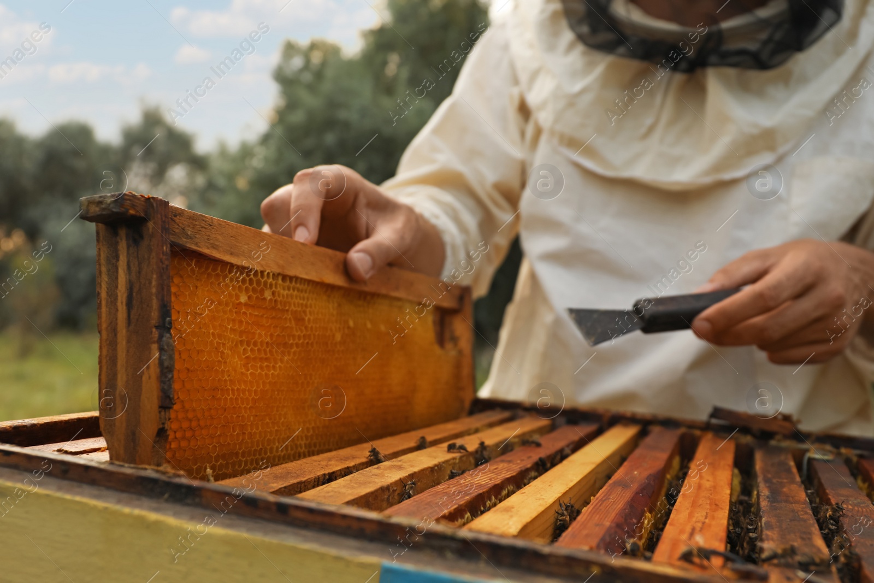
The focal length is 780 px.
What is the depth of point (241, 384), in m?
0.764
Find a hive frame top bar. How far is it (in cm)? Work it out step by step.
Location: (279, 262)
Edge pixels: (80, 202), (460, 301)
Apparent span = √((460 − 80)² + (301 − 202)²) = 393 px
True span ≈ 38.8 cm
Depth = focal length × true span / apparent span = 780 × 38.8 / 393 = 77.0 cm
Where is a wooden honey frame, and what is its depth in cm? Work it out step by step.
Location: (152, 321)
Edge pixels: (100, 313), (470, 294)
Apparent span = √((470 − 100)² + (313 − 294)²) = 370 px
True span ≈ 32.5 cm
Depth = focal length × true span / apparent span = 780 × 32.5 / 370 = 68.5 cm
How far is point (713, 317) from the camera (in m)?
1.022
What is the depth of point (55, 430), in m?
0.813
